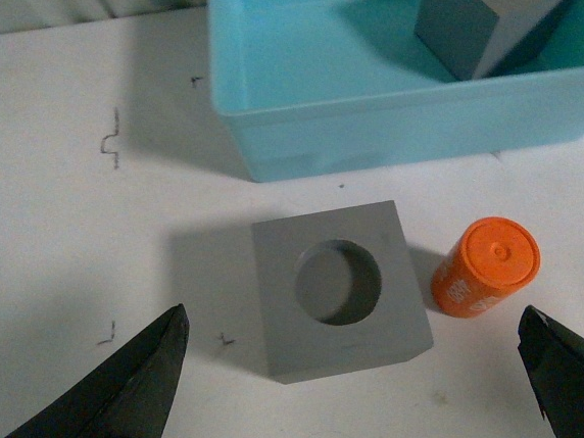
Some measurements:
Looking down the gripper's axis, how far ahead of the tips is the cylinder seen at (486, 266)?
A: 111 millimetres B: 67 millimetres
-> A
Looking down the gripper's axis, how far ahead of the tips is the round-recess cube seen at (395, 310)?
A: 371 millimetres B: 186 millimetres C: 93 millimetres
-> C
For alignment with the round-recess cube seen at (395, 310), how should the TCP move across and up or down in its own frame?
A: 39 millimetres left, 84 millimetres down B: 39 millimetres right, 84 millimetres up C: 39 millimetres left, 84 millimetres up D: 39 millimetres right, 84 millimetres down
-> D
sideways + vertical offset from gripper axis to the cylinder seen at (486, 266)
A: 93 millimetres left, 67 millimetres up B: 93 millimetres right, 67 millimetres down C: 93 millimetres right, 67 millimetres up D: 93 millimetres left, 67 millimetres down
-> B
